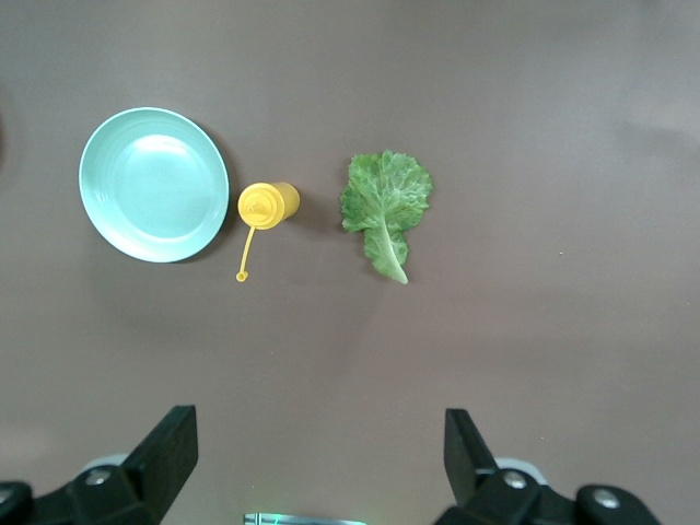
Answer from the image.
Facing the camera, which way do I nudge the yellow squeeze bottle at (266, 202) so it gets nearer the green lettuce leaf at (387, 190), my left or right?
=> left
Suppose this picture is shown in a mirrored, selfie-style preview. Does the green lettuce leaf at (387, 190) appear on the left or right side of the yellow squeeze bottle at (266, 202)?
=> left
